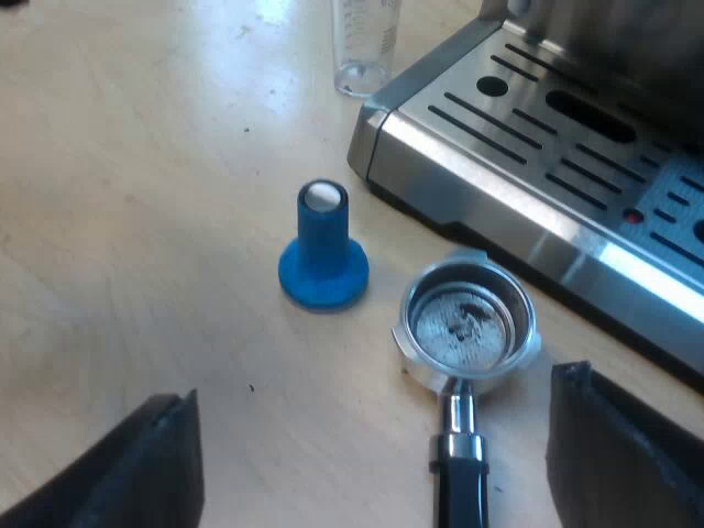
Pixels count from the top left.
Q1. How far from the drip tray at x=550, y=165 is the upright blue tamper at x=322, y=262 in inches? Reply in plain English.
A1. About 5.3 inches, straight-line.

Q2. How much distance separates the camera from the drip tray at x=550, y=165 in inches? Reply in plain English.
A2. Its depth is about 14.3 inches.

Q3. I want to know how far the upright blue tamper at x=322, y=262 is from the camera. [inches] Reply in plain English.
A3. It's 13.8 inches away.

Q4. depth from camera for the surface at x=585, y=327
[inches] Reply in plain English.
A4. About 14.6 inches from the camera.

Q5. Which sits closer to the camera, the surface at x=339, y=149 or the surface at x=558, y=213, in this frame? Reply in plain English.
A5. The surface at x=558, y=213.

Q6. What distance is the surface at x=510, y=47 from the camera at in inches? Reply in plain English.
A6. I'd say 16.6 inches.

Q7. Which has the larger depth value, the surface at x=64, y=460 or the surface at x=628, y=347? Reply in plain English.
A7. The surface at x=628, y=347 lies farther out.

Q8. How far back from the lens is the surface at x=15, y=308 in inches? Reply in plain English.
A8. Close to 14.3 inches.

